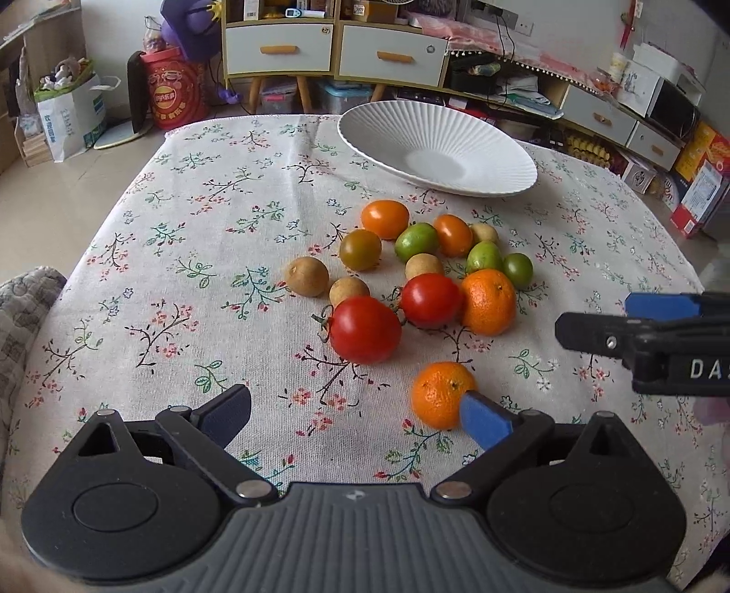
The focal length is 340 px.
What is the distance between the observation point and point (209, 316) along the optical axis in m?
0.21

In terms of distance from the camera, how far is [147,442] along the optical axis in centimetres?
8.2

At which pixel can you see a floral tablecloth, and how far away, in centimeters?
(192, 237), 24.7 centimeters

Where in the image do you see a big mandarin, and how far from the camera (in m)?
(488,301), 0.195 m

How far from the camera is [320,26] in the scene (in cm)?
79.8

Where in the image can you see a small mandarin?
(440,400)

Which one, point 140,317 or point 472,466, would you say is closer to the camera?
point 472,466

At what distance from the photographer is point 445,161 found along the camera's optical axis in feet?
1.12

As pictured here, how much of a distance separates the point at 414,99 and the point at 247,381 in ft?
4.06

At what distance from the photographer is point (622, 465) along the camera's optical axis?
55mm

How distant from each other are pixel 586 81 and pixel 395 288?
1.47m

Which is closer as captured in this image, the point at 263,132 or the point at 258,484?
the point at 258,484

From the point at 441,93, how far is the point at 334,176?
1.08 metres

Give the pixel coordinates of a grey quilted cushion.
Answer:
[23, 310]

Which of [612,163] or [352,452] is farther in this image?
[612,163]

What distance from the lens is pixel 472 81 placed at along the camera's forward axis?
3.148 feet

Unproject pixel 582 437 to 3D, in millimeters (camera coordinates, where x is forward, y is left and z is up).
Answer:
(70, -59, -33)

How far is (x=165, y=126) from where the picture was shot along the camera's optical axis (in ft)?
3.37

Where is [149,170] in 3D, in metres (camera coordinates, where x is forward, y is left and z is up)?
(0.308, 0.231, 0.159)

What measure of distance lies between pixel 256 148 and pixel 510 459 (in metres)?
0.38

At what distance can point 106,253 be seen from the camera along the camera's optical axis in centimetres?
23.2

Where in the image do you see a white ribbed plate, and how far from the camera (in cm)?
[497, 180], 29.6 cm
